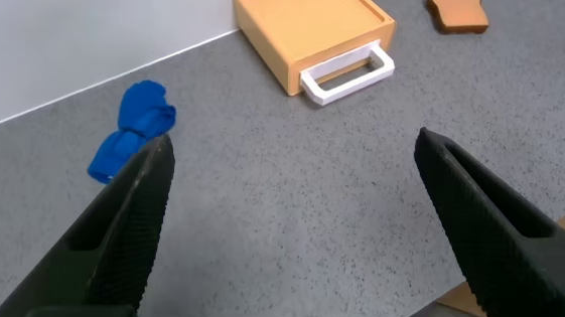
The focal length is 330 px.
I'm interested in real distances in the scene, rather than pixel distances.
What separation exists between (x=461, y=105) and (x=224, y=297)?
1.515ft

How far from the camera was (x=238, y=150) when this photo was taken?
497 mm

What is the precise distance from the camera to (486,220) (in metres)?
0.084

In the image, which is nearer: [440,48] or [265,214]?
[265,214]

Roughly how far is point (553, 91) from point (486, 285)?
0.617 m

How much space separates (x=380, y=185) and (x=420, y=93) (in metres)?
0.192

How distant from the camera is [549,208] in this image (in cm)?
44.2

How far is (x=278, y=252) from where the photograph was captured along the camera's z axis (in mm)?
418

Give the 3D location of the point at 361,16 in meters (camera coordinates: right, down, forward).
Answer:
(0.129, -0.233, 0.536)

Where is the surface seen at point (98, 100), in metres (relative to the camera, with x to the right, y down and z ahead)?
(-0.325, -0.103, 0.556)

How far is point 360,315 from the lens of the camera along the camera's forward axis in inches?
14.96

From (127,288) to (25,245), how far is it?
47.5cm

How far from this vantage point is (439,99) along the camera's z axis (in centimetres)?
53.9

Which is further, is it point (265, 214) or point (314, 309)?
point (265, 214)

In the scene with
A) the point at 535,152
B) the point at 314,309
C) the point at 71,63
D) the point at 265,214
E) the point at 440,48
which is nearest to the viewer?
the point at 314,309

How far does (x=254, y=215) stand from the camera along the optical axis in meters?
0.444

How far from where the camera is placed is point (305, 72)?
508 millimetres

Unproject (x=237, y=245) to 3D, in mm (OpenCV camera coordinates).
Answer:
(-59, 113, 423)

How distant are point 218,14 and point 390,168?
41.1cm

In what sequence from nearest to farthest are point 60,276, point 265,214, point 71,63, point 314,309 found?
point 60,276 < point 314,309 < point 265,214 < point 71,63

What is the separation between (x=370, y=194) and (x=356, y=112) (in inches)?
5.68

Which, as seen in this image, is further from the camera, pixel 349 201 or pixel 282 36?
pixel 282 36

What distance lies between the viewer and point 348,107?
0.535 meters
